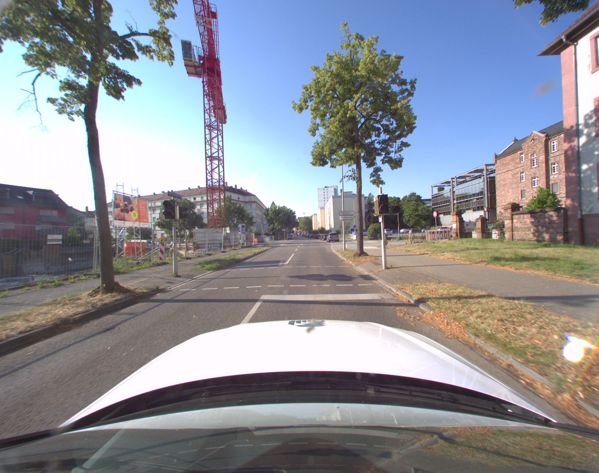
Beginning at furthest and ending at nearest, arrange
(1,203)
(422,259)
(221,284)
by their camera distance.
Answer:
1. (1,203)
2. (422,259)
3. (221,284)

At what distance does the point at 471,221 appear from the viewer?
2097 cm

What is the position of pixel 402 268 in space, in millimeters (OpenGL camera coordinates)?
(3618, -1200, -8211)

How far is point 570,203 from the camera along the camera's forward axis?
1285 cm

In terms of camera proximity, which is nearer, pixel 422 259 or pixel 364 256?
pixel 422 259

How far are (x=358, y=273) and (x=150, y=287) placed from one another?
23.9 feet

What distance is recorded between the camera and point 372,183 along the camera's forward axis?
14.2m

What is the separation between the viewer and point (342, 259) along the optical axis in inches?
537

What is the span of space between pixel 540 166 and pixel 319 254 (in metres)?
53.8

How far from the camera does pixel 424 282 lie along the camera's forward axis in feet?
20.1

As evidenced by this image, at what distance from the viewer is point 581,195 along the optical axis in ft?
40.6

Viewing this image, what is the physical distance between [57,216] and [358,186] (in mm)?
64491

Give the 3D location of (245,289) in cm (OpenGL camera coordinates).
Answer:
(-173, -158, -669)

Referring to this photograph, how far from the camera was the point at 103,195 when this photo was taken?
6.05 m

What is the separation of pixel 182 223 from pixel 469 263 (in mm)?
49080

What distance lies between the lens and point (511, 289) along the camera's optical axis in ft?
16.3

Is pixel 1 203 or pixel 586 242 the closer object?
pixel 586 242

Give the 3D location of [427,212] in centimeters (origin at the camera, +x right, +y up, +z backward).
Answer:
(4355, 785, -7855)

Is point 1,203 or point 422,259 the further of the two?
point 1,203

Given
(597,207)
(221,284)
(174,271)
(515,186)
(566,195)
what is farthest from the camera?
(515,186)

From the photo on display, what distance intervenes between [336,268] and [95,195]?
8550 millimetres

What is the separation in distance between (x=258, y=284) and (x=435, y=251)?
33.9ft

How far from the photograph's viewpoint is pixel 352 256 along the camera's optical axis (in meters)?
12.8
